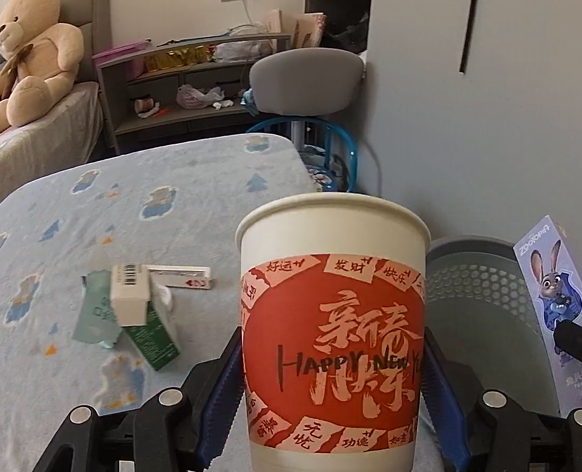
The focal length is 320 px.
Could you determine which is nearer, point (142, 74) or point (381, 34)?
point (381, 34)

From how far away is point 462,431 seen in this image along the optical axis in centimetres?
6.0

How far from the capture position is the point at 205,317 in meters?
0.291

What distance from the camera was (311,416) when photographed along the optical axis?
0.250 ft

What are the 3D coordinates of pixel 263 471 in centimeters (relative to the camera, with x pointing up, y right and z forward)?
(-7.0, -1.1, 7.9)

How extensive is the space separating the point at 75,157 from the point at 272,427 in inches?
57.47

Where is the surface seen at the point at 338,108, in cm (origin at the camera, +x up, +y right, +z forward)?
(43.0, 14.9, 102.1)

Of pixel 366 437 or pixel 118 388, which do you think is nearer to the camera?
pixel 366 437

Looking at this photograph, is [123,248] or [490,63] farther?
[490,63]

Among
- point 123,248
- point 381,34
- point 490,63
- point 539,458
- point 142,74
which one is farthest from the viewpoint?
point 142,74

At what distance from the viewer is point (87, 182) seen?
0.532m

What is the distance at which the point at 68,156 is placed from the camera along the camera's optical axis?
106.7cm

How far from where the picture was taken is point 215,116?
4.266 ft

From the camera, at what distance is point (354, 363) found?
79 mm

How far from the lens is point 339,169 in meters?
1.276

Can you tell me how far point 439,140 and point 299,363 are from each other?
2.256 ft

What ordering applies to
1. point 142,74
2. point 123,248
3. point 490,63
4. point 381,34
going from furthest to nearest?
1. point 142,74
2. point 381,34
3. point 490,63
4. point 123,248

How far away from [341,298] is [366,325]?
0.010 meters

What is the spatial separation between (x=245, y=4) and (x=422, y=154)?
5.026 ft

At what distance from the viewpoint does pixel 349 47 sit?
4.355ft

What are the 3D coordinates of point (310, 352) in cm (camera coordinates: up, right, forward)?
(-3.1, 0.5, 8.1)

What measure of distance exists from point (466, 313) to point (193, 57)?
1764 mm

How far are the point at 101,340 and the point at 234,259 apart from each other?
17.6cm
